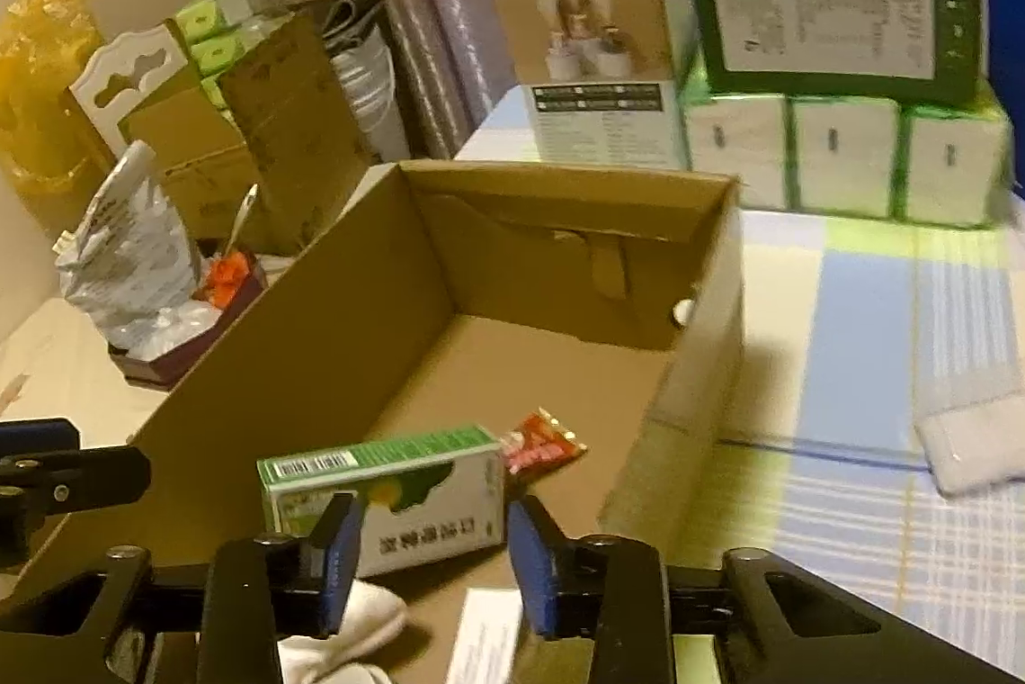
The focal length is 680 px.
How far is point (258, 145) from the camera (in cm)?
114.8
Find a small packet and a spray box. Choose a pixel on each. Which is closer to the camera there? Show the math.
Small packet: at (537, 447), depth ≈ 37.2 cm
Spray box: at (432, 491), depth ≈ 31.6 cm
Compare the depths: 31.6 < 37.2
Closer: spray box
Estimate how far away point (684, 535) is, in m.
0.32
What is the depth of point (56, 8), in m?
1.22
